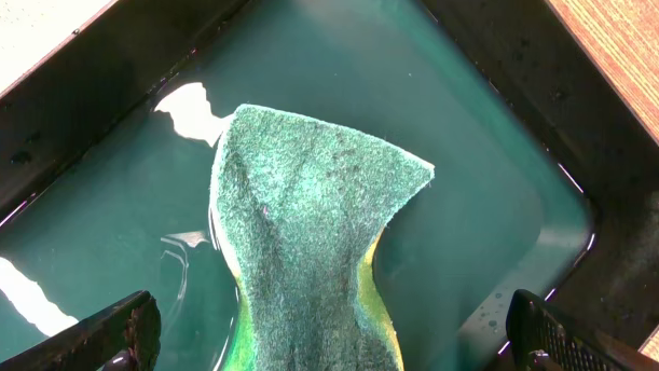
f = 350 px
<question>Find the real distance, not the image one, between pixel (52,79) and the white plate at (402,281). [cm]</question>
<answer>White plate not visible.</answer>
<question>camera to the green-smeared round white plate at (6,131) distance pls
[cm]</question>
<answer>Not in this picture.</answer>
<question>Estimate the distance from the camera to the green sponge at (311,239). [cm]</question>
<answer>About 10.9 cm.</answer>
